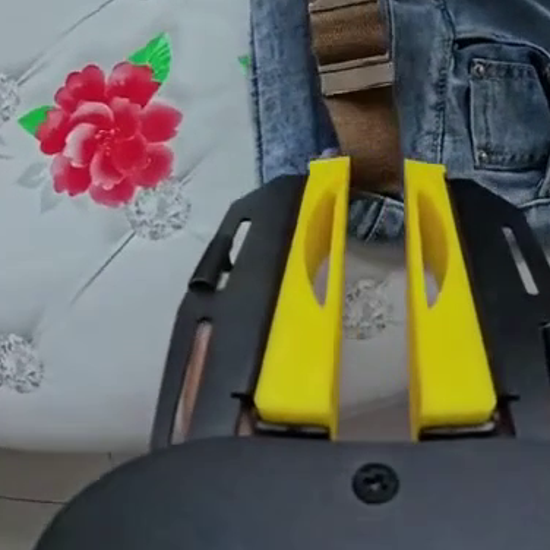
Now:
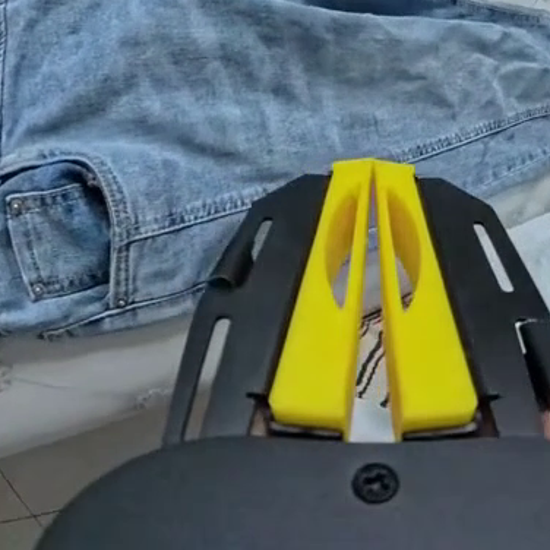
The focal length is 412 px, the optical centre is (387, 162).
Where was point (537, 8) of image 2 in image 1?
out of view
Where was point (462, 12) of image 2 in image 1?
out of view
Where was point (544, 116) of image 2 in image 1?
out of view
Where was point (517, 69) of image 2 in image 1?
out of view
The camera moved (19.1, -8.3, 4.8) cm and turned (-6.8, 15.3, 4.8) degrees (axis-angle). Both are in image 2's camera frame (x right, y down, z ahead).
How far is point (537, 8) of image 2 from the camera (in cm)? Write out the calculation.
Same point in image 1: out of view, so can't triangulate
Depth by eye ~ 52.7 cm
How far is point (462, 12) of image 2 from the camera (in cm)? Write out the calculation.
Same point in image 1: out of view, so can't triangulate
Depth by eye ~ 41.4 cm
